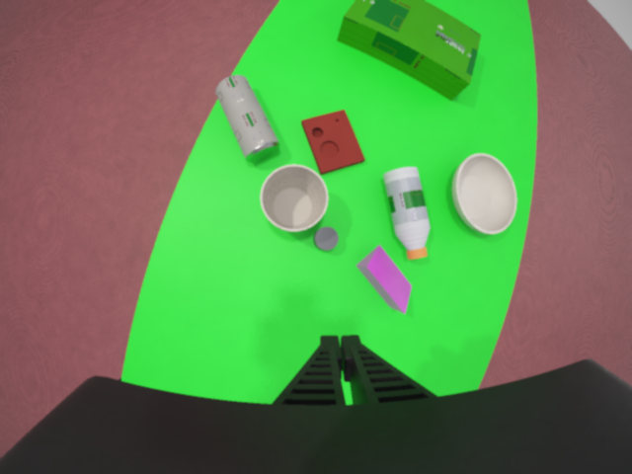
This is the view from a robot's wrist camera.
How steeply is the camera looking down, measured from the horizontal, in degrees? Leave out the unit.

83

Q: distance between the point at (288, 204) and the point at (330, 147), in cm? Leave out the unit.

10.9

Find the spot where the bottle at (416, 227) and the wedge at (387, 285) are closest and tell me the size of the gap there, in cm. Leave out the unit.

2.3

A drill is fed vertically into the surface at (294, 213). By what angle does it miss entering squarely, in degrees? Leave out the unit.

0

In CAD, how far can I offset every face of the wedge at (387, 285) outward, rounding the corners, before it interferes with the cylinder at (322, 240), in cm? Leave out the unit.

4.5

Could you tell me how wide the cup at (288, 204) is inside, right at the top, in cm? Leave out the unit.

7.7

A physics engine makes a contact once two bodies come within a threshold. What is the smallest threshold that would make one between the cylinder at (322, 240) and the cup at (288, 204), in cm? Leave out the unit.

1.3

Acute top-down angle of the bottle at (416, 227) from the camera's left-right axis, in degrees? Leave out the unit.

79

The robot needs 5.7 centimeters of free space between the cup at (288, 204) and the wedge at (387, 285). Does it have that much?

Yes

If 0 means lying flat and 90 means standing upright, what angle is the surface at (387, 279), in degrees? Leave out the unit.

51

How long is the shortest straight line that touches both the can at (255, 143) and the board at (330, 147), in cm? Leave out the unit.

4.7

